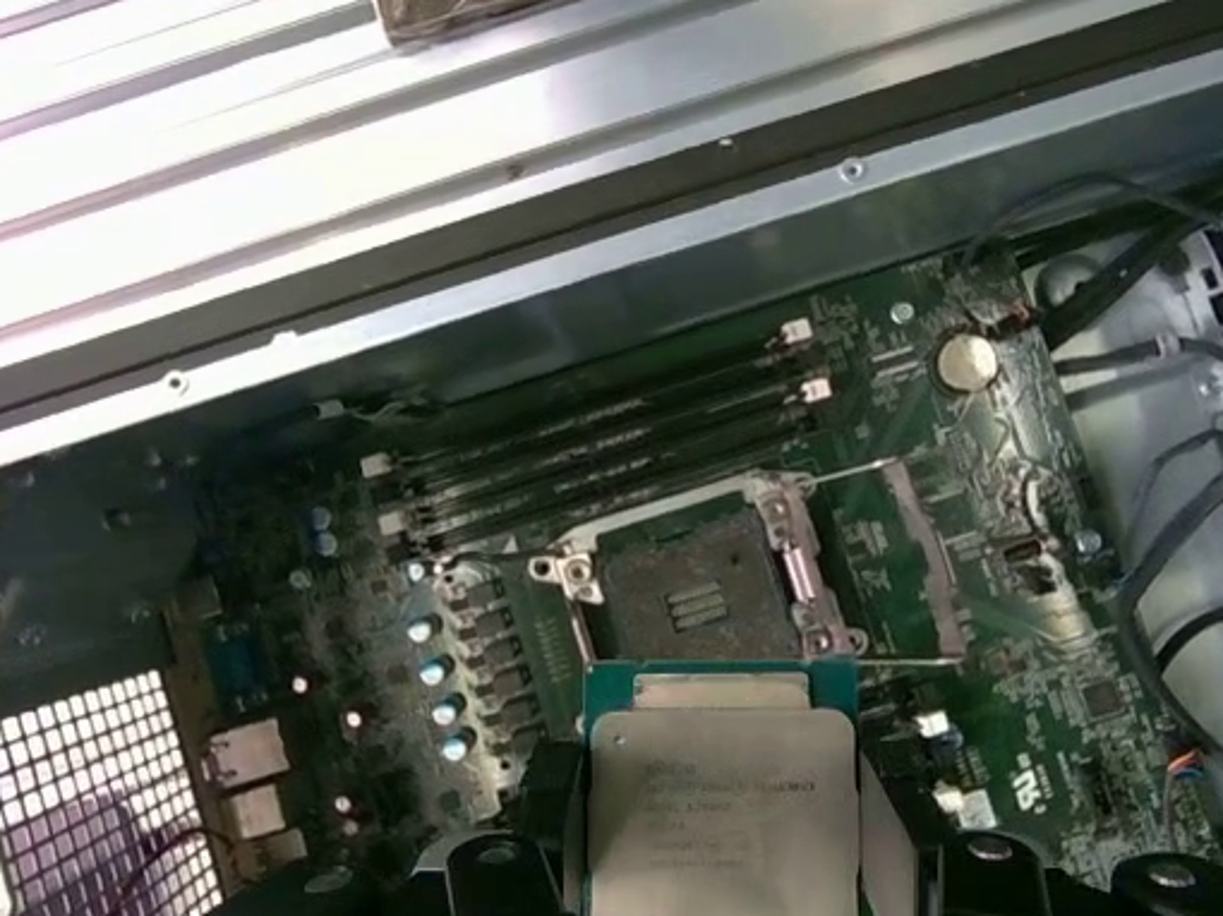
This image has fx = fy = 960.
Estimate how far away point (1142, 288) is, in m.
0.347
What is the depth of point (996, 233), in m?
0.330
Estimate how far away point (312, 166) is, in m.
0.365
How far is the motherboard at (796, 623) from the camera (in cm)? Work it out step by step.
Physical size ≈ 28.0 cm
Edges: (285, 746), (1106, 550)
Size in pixels = √((1106 - 285)² + (746 - 550)²) = 844 px
Distance from the camera = focal length · physical size / size in pixels = 960 · 28.0 / 844 = 31.8 cm
